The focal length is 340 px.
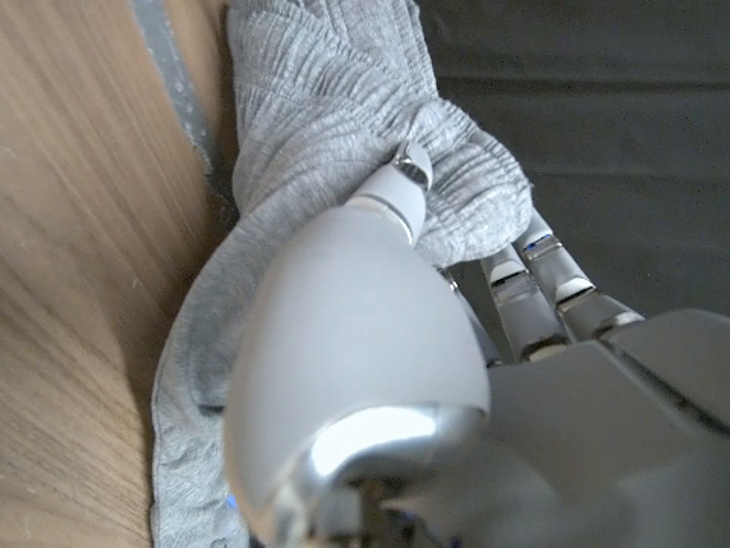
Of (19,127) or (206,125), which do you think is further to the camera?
(206,125)

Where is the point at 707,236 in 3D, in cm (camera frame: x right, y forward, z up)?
(39.0, 35.7, 3.9)

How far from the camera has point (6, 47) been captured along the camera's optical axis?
0.442 ft

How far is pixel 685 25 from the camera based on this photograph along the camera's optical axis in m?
0.28

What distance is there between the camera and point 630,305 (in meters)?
0.44

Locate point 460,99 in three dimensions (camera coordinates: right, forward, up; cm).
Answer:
(10.8, 37.9, 17.9)

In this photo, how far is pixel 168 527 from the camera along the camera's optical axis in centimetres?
20.6

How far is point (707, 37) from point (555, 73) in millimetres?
117

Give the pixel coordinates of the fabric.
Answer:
[342, 137]

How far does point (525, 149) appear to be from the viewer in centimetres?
38.0

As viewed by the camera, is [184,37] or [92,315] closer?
[92,315]

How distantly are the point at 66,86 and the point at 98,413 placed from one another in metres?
0.14

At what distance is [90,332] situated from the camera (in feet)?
0.56

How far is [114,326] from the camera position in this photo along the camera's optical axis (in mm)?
180

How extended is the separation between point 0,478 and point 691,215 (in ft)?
1.86

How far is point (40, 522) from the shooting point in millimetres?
159

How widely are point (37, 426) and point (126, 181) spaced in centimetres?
10.8

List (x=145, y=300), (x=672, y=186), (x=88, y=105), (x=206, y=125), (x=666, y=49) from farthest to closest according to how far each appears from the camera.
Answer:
(x=672, y=186) > (x=666, y=49) > (x=206, y=125) > (x=145, y=300) > (x=88, y=105)
